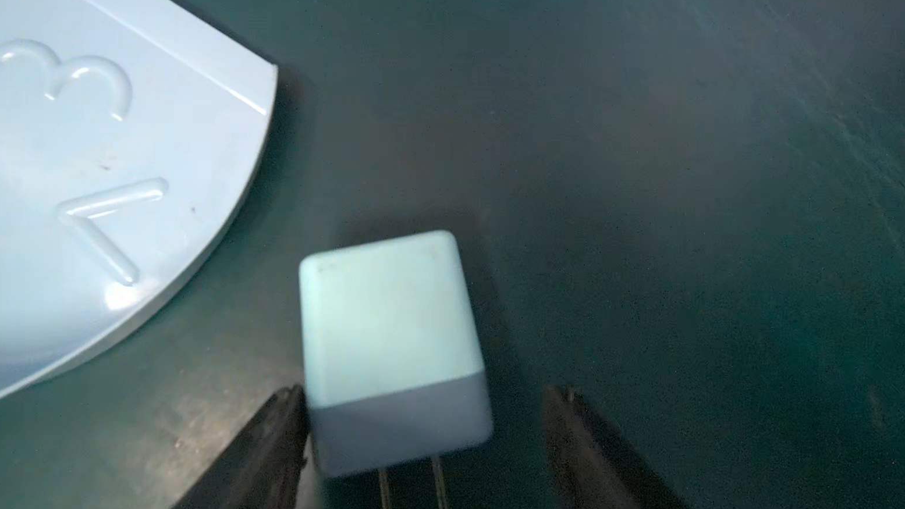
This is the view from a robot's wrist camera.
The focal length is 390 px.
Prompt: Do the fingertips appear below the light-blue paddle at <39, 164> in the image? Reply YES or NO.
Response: YES.

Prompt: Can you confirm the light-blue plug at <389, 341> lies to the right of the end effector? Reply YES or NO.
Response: NO.

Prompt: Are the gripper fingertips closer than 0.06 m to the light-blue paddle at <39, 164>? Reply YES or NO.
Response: NO.

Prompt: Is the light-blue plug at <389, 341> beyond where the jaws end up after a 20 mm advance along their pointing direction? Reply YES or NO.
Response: NO.

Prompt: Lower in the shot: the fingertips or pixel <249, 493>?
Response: Pixel <249, 493>.

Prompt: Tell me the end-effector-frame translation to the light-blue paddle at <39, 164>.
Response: 0.122 m left / 0.043 m up / 0.051 m forward.

